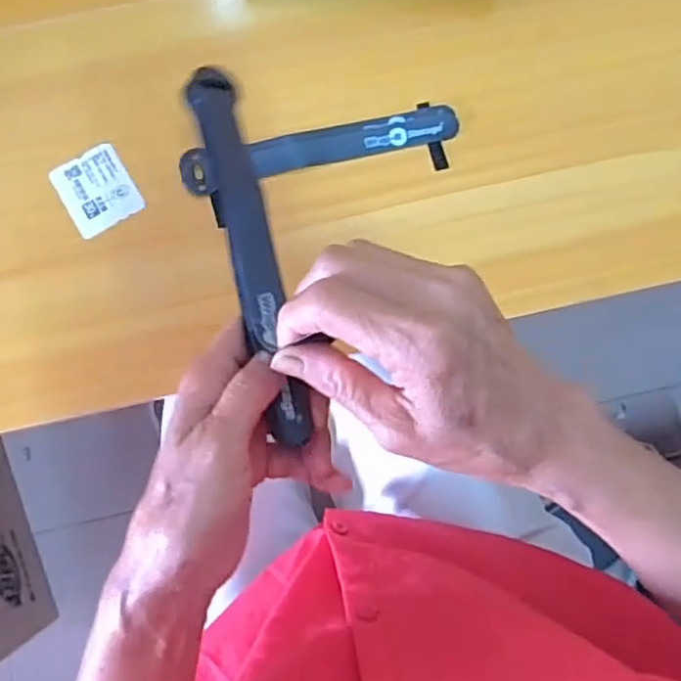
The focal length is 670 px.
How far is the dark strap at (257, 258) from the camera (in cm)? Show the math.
Opposite edges: (198, 71), (296, 450)
Physical size ≈ 18.8 cm
Size in pixels = √((296 − 198)² + (450 − 71)²) = 391 px
Depth = focal length × physical size ÷ size in pixels = 670 × 18.8 ÷ 391 = 32.2 cm
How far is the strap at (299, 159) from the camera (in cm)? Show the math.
Opposite edges: (181, 179), (460, 127)
Physical size ≈ 20.3 cm
Size in pixels = √((460 − 181)² + (179 − 127)²) = 284 px
Depth = focal length × physical size ÷ size in pixels = 670 × 20.3 ÷ 284 = 47.9 cm
